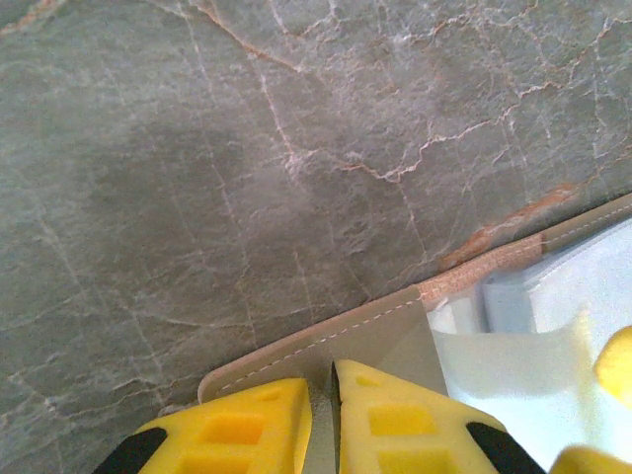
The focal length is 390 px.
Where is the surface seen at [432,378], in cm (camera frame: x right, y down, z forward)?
(3.2, 3.8, 10.3)

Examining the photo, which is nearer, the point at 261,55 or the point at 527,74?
the point at 261,55

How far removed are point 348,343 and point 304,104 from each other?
0.06m

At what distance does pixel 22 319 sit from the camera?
0.243 ft

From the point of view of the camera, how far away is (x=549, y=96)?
4.31 inches

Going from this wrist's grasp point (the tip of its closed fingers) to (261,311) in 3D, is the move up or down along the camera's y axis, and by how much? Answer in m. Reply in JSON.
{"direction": "up", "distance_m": 0.018}

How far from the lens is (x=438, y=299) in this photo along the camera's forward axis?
0.10 m

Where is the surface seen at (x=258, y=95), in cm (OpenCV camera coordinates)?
(-1.1, -3.1, 8.3)

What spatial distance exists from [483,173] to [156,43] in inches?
3.35

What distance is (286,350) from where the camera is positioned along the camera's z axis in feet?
0.30

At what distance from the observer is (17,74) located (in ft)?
0.23

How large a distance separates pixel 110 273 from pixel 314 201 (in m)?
0.05

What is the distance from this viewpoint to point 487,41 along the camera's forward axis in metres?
0.10

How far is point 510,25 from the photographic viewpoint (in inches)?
4.00

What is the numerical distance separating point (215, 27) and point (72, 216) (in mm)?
47

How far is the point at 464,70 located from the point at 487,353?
0.248 feet

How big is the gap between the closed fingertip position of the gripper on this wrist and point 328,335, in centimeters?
1.2

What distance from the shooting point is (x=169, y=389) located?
85mm

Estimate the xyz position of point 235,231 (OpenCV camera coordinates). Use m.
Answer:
(-0.017, -0.001, 0.085)

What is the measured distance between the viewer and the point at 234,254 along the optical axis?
0.09 meters

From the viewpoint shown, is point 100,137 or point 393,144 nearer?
point 100,137

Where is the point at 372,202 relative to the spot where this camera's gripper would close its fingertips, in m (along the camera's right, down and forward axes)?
(0.014, -0.043, 0.002)

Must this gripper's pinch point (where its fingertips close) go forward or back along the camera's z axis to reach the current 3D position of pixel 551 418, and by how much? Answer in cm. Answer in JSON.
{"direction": "forward", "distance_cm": 1.8}
